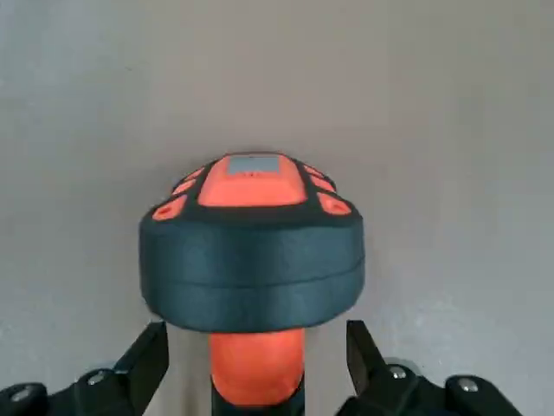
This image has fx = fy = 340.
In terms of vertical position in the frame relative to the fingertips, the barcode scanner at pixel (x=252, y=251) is further up.
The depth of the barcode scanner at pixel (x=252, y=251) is 8.4 cm.
